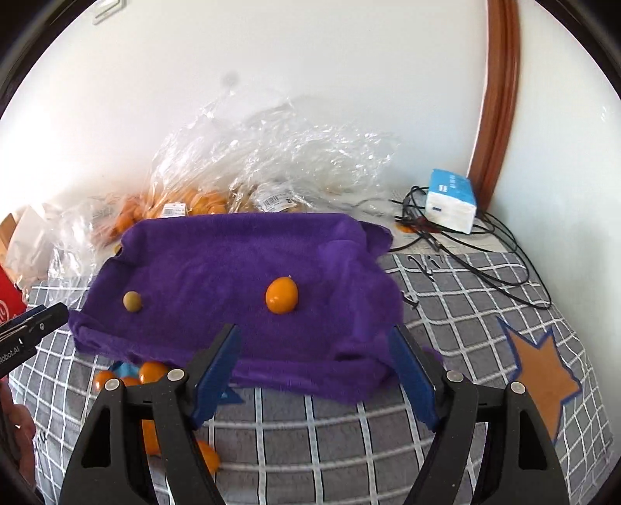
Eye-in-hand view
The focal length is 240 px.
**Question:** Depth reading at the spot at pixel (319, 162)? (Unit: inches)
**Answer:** 14.1in.

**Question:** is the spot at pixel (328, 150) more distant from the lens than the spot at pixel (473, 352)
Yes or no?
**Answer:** Yes.

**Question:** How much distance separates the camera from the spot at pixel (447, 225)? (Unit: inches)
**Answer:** 14.0in.

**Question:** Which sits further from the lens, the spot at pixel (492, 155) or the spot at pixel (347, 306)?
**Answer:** The spot at pixel (492, 155).

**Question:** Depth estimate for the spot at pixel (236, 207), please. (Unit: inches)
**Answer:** 13.4in.

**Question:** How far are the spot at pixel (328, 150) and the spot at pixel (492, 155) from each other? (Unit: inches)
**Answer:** 15.2in.

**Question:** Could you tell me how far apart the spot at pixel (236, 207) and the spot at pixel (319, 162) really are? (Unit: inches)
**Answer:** 5.9in.

